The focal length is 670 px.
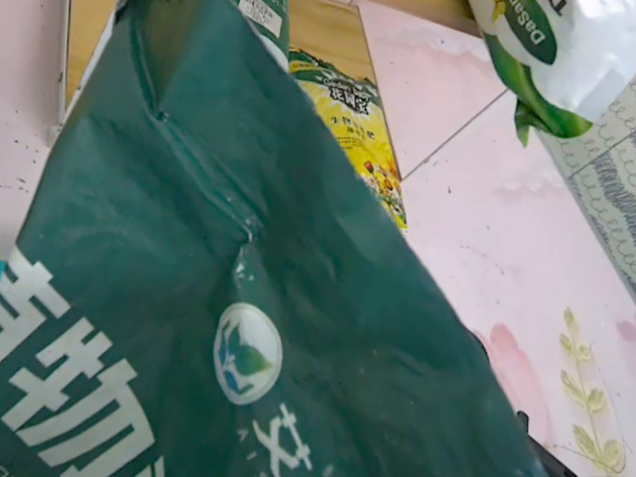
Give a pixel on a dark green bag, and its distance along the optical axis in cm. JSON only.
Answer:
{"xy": [244, 392], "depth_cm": 13.2}

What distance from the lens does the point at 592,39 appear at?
13.45 inches

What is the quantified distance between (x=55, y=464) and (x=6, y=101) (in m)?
0.362

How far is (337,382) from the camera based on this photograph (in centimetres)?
12.3

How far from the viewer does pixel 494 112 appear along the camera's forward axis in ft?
2.591

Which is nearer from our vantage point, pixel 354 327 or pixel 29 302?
pixel 354 327

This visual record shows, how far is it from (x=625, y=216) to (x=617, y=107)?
122 millimetres

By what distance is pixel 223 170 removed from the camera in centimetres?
13.1

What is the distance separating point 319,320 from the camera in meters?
0.124

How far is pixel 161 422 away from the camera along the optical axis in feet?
0.481

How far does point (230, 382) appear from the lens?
0.133 m

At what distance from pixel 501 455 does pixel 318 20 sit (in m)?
0.561

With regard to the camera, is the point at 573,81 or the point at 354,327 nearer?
the point at 354,327

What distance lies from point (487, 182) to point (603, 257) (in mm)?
160

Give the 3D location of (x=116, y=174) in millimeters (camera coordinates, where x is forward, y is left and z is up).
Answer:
(140, 44, 13)

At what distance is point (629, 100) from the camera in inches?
31.89

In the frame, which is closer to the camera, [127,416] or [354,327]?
[354,327]

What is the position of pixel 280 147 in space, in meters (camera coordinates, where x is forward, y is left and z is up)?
(0.126, 0.008, 0.017)
